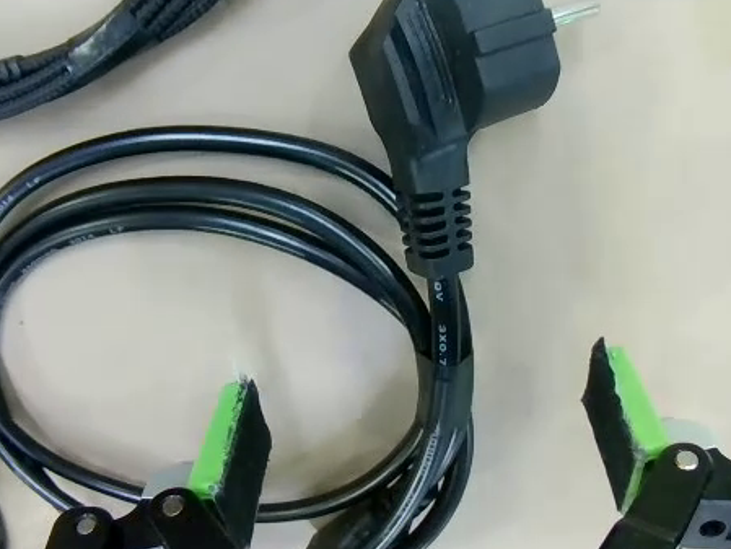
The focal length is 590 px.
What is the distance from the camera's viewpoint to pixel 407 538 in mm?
165

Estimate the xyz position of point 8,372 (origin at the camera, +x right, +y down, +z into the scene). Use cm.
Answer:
(-12.0, 3.5, 17.2)

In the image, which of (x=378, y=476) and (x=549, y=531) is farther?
(x=549, y=531)

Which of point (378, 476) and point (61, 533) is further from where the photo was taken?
point (378, 476)

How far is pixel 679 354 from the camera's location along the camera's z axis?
0.562ft

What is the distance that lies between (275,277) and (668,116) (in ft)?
0.385

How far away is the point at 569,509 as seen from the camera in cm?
19.5

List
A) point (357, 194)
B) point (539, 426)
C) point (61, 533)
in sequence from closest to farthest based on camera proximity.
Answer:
point (61, 533) < point (357, 194) < point (539, 426)

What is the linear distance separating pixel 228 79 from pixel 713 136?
0.442 ft

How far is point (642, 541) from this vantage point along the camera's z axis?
75 mm

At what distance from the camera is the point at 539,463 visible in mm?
186

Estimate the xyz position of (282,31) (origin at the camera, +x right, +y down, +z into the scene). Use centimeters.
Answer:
(-2.0, -5.9, 13.5)

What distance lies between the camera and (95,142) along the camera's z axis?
0.140 metres

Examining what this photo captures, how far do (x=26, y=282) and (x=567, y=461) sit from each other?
184mm

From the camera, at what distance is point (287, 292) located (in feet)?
0.528

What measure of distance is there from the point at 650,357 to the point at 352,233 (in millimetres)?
104

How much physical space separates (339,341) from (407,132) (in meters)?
0.072

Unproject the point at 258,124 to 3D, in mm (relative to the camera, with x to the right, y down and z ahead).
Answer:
(-27, -38, 144)

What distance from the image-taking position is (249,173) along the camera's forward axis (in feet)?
0.488

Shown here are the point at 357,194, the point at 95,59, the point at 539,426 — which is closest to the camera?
the point at 95,59

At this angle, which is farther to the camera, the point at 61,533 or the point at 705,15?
the point at 705,15

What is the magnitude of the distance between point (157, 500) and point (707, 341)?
16.7 centimetres

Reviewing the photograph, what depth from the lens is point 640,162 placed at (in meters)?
0.148
